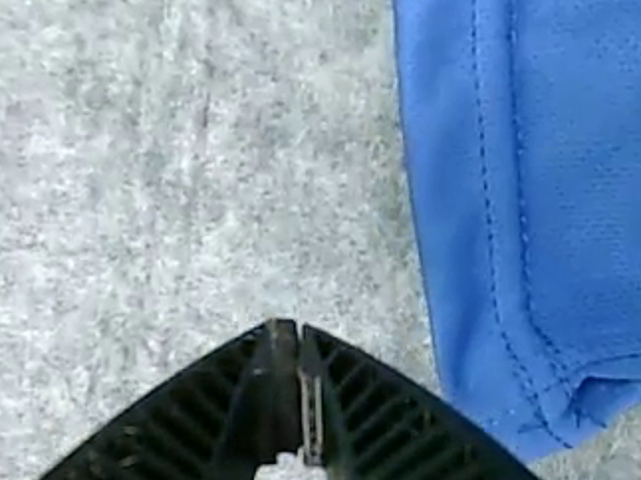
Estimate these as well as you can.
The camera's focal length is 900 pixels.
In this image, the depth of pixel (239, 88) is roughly 15.1 cm.
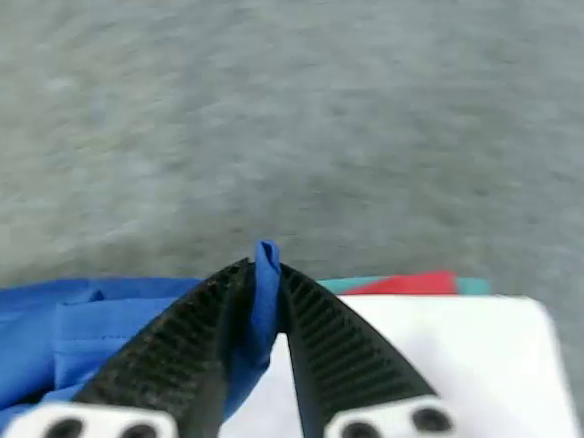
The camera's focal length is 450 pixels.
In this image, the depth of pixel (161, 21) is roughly 28.8 cm.
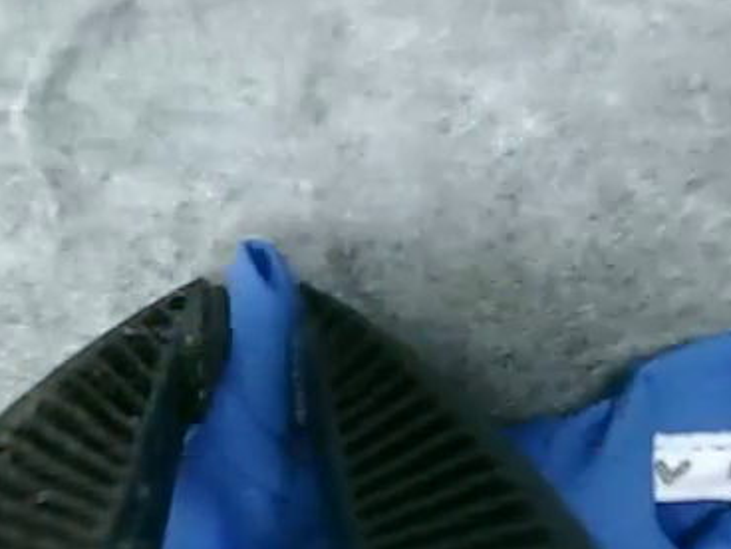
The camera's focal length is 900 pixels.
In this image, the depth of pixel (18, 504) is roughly 9.1 cm.
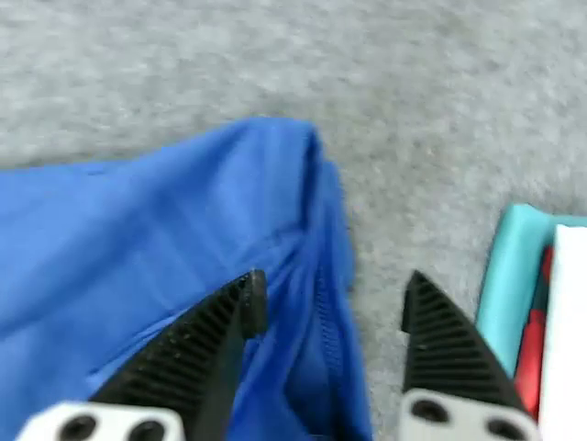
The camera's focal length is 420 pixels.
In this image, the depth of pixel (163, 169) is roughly 17.3 cm.
